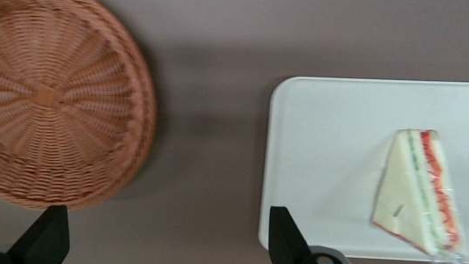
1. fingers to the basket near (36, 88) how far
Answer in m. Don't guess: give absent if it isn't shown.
Around 0.342 m, I'd say.
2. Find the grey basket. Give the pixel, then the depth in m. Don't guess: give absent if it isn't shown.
absent
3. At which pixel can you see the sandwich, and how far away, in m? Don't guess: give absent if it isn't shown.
(421, 189), 0.399 m
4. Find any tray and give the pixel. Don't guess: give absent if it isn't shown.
(326, 141)
